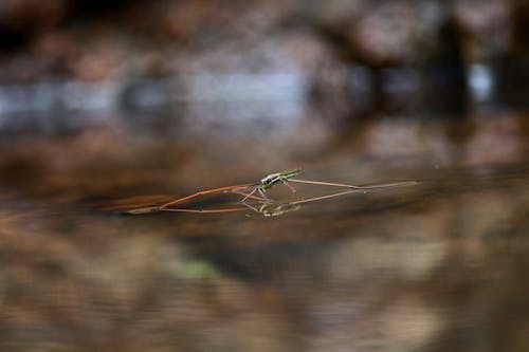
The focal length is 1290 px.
* **depth to the water strider (inches):** 4.8
* **lens-to-spot at (363, 278) distance (inches):** 3.4
* **the spot at (194, 299) depth estimate (inches):** 3.4
* **the spot at (279, 288) / the water strider at pixel (261, 190) distance (inches):** 1.4
